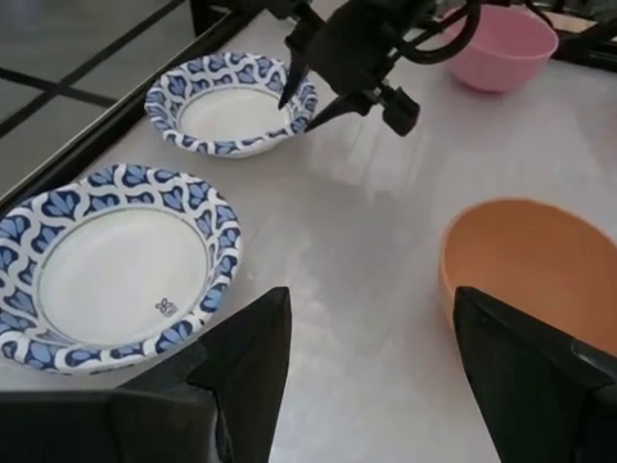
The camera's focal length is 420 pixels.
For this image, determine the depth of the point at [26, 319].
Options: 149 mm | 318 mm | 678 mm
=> 318 mm
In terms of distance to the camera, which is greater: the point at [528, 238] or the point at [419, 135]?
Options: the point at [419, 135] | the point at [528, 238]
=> the point at [419, 135]
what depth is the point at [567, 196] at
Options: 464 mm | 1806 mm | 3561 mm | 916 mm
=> 464 mm
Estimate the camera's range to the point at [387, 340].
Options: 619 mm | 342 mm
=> 342 mm
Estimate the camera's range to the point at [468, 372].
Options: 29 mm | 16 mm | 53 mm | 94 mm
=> 94 mm
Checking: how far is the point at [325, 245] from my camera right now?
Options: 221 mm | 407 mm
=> 407 mm
